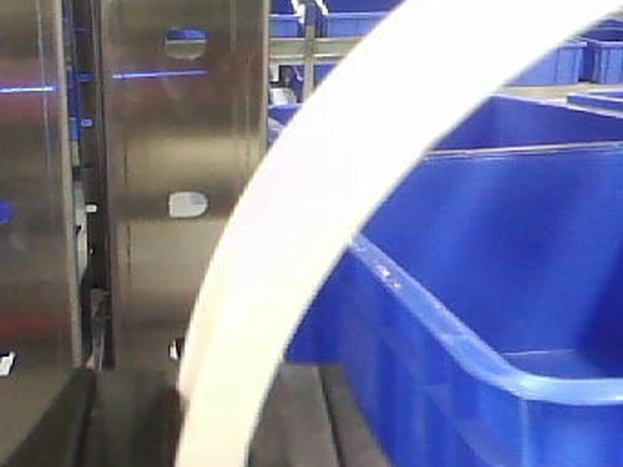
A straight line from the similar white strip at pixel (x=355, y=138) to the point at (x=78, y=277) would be 18.2 cm long.
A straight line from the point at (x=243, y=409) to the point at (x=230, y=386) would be 0.3 cm long.
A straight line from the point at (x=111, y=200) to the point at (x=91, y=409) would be 17.0 cm long.
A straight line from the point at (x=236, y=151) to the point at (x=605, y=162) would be 48.6 cm long.
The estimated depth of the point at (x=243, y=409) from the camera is 9.4 cm.
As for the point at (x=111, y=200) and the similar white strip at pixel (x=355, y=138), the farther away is the point at (x=111, y=200).
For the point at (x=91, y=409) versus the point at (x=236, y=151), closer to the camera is the point at (x=91, y=409).
